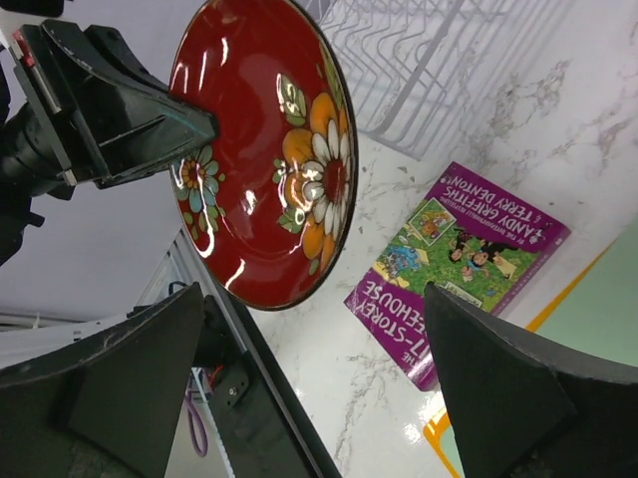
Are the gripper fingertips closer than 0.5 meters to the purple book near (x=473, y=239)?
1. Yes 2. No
1.
